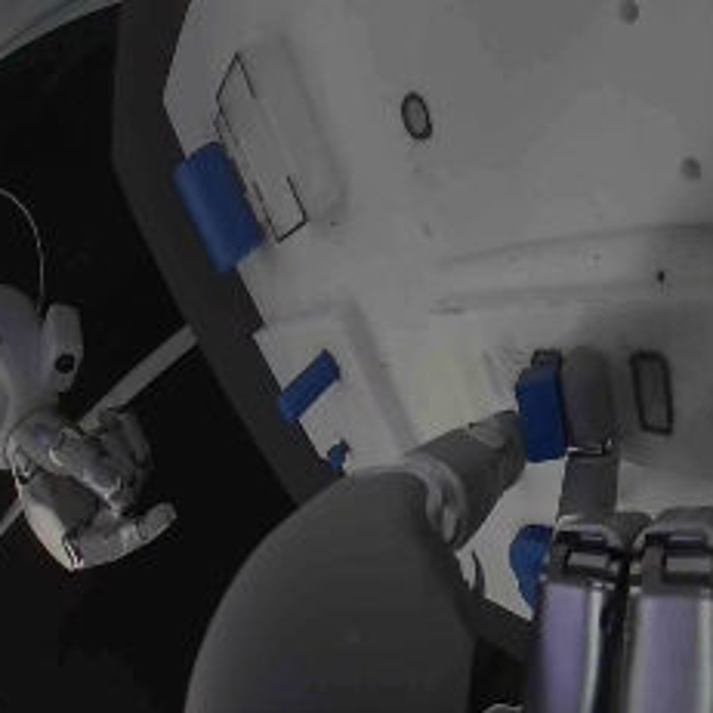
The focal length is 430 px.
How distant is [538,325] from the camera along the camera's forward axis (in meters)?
0.125

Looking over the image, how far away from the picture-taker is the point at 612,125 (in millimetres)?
80

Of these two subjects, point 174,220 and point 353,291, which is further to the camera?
point 174,220

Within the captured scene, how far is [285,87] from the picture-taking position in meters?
0.176

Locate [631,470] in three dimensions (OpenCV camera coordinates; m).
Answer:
(0.098, 0.031, 0.128)

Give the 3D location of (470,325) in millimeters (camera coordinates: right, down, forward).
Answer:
(41, -10, 152)

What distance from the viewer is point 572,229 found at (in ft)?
0.328

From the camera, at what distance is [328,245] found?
223mm

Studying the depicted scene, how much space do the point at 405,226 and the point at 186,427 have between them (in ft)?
5.063

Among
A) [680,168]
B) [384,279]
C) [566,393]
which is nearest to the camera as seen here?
[680,168]

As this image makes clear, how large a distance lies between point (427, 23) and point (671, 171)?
7.4 cm

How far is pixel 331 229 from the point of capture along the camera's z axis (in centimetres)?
21.3

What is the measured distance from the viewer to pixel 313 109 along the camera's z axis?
18.0 centimetres

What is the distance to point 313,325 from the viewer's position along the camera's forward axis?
25.3 cm

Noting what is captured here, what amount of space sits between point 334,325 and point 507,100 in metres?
0.146

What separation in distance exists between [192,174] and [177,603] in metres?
1.429

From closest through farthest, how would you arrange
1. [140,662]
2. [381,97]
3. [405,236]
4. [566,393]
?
[566,393]
[381,97]
[405,236]
[140,662]

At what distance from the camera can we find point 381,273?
0.198m

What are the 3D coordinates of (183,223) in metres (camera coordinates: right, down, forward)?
(-0.184, -0.113, 0.443)

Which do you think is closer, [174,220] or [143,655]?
[174,220]

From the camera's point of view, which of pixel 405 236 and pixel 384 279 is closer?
pixel 405 236

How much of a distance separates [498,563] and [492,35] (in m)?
0.245

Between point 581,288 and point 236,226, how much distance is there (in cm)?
20.9
